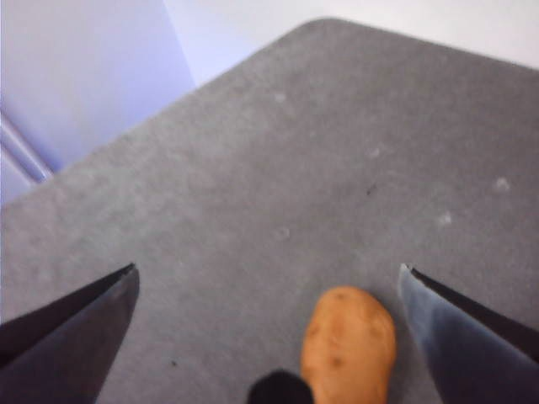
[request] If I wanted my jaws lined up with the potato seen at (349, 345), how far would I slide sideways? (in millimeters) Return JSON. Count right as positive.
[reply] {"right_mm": 48}
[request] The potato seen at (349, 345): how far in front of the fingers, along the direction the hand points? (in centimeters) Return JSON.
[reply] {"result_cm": 8}
